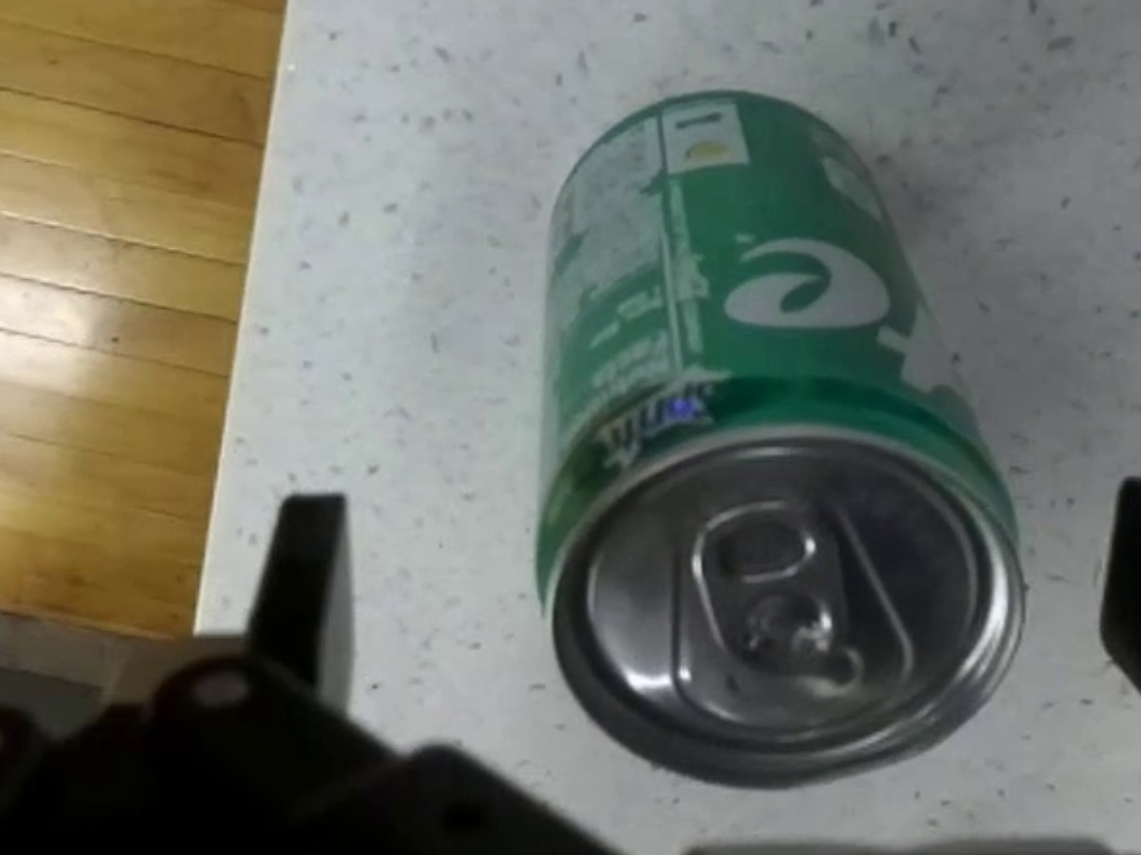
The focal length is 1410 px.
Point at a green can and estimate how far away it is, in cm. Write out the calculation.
Pixel: (774, 501)
Endpoints: (542, 492), (955, 383)
Size in pixels = √((955 − 542)² + (492 − 383)²) = 427 px
True size ≈ 5.0 cm
Distance = focal length × true size / size in pixels = 1410 × 5.0 / 427 = 16.5 cm
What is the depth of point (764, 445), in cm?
15.1
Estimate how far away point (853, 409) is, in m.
0.152
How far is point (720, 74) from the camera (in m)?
0.236
